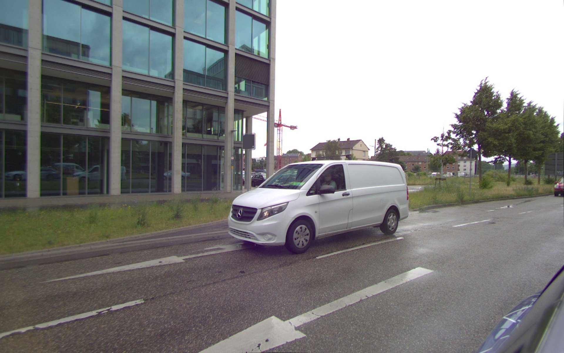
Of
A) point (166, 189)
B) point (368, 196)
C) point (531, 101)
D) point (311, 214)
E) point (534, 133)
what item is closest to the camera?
point (311, 214)

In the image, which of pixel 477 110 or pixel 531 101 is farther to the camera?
pixel 531 101

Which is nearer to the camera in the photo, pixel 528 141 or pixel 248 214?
pixel 248 214

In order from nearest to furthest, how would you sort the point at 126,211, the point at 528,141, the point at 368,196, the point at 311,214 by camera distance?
the point at 311,214
the point at 368,196
the point at 126,211
the point at 528,141

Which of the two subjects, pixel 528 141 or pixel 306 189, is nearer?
pixel 306 189

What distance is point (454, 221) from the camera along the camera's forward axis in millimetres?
9589

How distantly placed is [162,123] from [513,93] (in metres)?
38.3

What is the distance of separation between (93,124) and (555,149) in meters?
63.4

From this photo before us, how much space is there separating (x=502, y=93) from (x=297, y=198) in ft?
95.1

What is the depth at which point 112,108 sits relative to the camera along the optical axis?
17240 millimetres

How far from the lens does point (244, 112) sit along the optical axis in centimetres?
2655

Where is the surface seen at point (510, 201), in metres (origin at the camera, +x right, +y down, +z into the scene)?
(13.89, 1.59, 17.41)

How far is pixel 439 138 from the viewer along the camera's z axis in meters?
21.5

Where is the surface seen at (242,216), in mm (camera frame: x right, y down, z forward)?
(-781, 907, 6309)

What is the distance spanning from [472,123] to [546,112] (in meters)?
23.0

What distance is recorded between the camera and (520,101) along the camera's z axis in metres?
32.8

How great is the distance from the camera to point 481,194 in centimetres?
1751

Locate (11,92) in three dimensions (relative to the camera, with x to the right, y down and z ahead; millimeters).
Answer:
(-14518, -4235, 15861)

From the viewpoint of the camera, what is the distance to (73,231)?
679 centimetres

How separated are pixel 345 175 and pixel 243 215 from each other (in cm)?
254

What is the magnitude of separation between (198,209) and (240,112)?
1711 centimetres

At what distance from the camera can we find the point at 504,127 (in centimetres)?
2452

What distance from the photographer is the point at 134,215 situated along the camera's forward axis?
816cm
